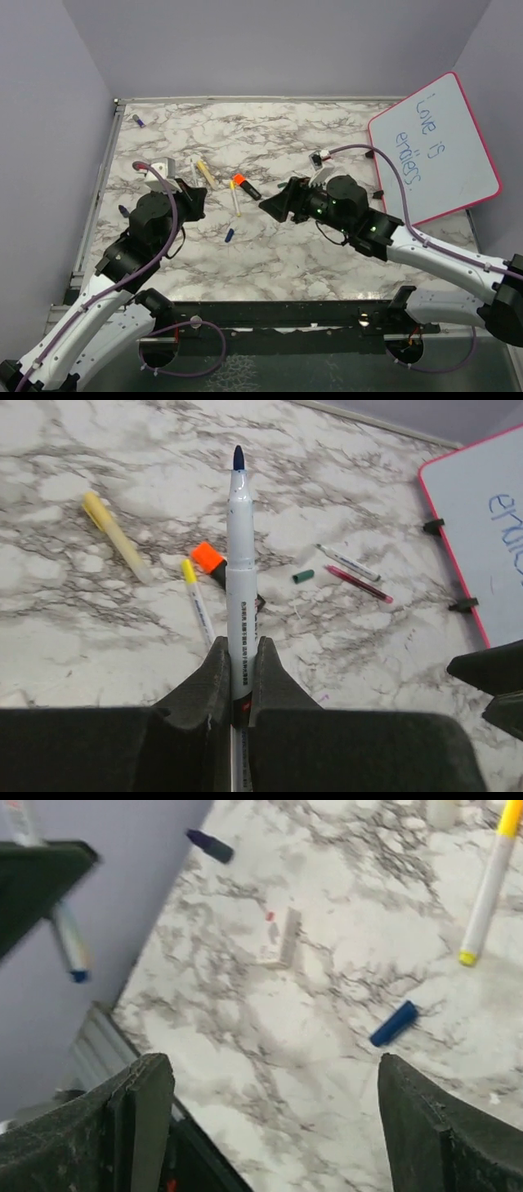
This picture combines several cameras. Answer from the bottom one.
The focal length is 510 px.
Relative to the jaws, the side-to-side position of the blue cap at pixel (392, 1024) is 8 cm right.
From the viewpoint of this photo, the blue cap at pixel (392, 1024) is 37 cm away.
